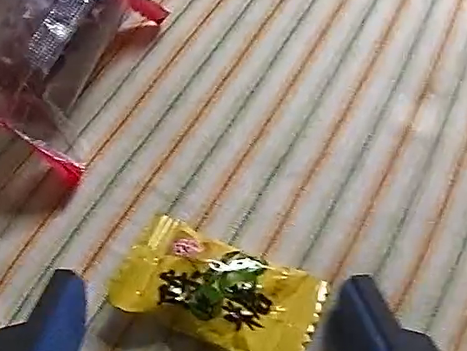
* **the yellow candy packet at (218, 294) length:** 4.8 cm.
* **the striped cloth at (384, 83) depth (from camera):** 14.9 cm.
